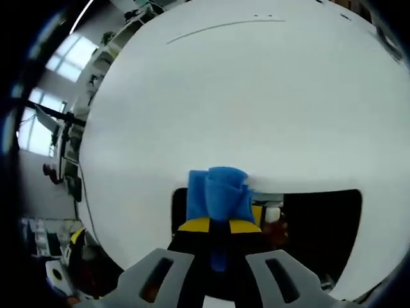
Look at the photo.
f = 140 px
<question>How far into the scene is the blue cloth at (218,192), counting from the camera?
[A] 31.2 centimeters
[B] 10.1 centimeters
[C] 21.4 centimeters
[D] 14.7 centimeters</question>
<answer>B</answer>
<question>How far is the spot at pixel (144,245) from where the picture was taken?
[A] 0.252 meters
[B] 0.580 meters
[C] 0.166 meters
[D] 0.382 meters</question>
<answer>C</answer>
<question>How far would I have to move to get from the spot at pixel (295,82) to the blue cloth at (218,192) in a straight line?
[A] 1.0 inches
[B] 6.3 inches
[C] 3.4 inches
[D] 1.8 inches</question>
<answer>B</answer>
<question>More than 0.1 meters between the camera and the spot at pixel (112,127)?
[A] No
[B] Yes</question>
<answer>B</answer>
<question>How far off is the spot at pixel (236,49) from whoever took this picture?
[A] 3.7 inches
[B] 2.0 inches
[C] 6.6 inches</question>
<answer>C</answer>
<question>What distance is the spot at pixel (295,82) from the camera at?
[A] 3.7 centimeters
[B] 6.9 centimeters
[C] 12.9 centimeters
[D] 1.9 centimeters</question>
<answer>C</answer>
